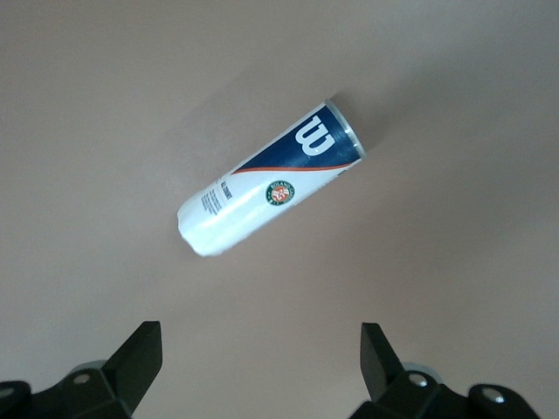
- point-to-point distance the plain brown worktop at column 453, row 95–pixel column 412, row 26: 8.9 cm
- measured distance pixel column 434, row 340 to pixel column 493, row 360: 9.3 cm
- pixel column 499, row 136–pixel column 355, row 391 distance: 39.8 cm
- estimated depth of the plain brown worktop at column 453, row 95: 38.3 cm
